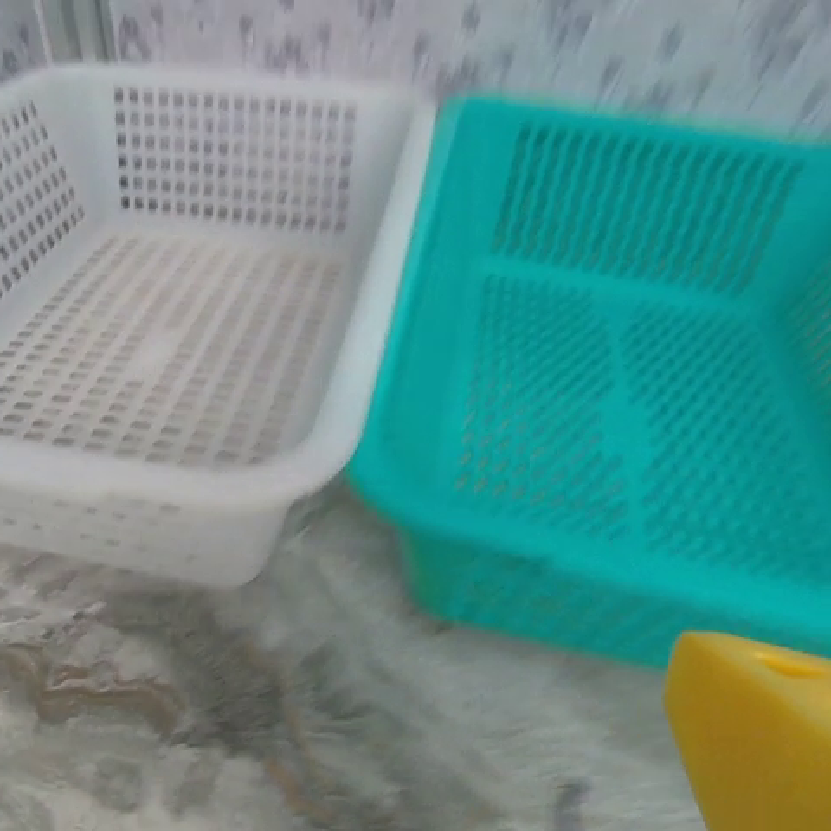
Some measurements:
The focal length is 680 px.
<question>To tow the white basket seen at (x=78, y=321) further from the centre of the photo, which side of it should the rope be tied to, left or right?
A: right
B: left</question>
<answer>B</answer>
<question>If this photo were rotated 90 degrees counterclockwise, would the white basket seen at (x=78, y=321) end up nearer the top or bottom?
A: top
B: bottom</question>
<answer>B</answer>
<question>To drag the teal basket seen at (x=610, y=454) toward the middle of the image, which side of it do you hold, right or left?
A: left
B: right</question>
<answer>A</answer>
